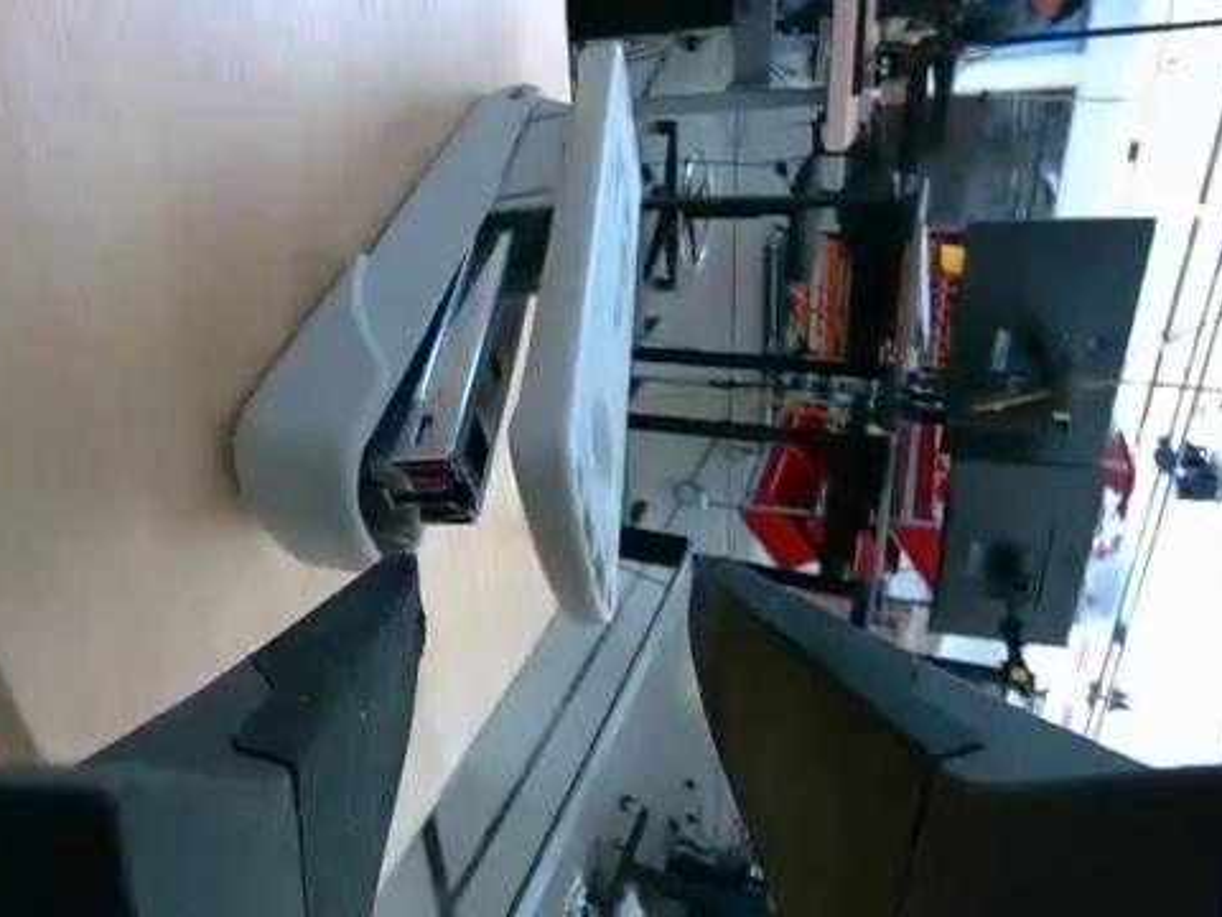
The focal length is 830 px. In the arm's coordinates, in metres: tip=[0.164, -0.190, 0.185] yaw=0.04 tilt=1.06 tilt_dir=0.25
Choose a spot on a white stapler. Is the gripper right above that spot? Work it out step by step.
White stapler: pixel (367, 434)
Going straight down, the gripper lands at: (251, 534)
Gap right in the picture ≈ -0.004 m
Gap up in the picture ≈ 0.019 m
Picture right, in the arm's axes = (cos(yaw), sin(yaw)) = (cos(0.04), sin(0.04)) = (0.999, 0.040)
Picture up, in the arm's axes = (-sin(yaw), cos(yaw)) = (-0.040, 0.999)
Move = gap right · picture right + gap up · picture up = -0.004 · (0.999, 0.040) + 0.019 · (-0.040, 0.999) = (-0.005, 0.019) m
Goal = tip + move = (0.164, -0.190) + (-0.005, 0.019) = (0.159, -0.171) m
Distance to move = √((-0.005)² + 0.019²) = 0.01965 m
Lined up (within 0.02 m)? 0.01965 < 0.02, so yes
